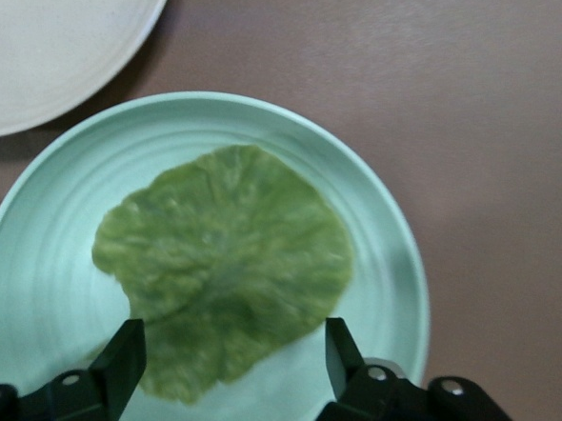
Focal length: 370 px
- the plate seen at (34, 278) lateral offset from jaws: Left: 9 cm
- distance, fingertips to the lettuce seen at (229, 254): 3 cm
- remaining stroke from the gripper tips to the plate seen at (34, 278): 1 cm
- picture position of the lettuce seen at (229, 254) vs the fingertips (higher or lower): Higher
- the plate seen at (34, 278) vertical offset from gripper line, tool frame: Up: 2 cm
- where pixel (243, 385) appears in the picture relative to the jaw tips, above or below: Below
